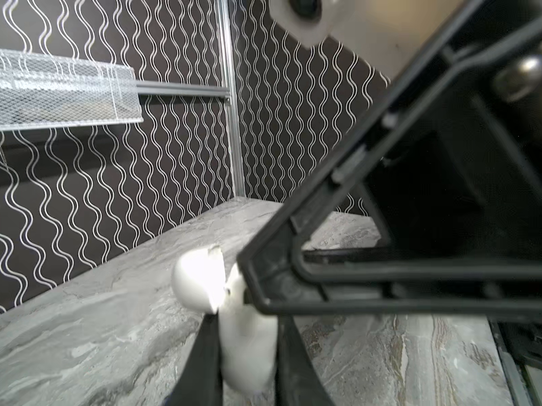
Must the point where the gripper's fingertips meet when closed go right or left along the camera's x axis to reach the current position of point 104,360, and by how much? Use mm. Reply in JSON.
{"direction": "left", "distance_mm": 225}

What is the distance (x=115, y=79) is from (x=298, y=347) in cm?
54.7

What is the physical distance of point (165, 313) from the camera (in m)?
0.386

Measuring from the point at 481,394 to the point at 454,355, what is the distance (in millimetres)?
43

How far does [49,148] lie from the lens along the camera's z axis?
0.450 meters

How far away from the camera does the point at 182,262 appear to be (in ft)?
0.262

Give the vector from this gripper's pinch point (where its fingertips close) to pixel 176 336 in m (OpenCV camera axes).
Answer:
(-0.136, 0.144, 0.250)

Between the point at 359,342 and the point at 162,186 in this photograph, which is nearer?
the point at 359,342

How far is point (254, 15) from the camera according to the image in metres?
0.741

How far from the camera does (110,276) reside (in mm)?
481

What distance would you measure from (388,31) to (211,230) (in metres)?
0.635

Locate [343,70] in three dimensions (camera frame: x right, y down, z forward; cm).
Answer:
(20.5, -35.6, 65.2)

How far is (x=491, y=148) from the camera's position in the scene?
53mm

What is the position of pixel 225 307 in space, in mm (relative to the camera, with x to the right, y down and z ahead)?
(-15, 32, 76)

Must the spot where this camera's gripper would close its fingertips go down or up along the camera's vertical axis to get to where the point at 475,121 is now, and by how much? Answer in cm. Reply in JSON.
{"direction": "up", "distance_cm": 6.2}

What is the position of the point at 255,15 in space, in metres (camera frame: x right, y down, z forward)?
(-0.056, -0.599, 0.739)

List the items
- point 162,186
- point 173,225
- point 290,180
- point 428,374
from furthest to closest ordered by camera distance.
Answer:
1. point 290,180
2. point 173,225
3. point 162,186
4. point 428,374

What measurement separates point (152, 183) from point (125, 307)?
362 mm

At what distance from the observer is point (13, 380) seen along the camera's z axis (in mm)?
287

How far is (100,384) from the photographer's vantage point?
0.283 metres

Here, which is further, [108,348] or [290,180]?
[290,180]

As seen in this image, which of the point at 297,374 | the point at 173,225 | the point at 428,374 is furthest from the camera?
the point at 173,225

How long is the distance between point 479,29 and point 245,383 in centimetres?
9.9

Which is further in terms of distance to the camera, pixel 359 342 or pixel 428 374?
pixel 359 342

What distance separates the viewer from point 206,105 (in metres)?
0.805

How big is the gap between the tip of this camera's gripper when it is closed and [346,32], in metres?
0.124

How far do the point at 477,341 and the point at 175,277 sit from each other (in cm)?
42.3
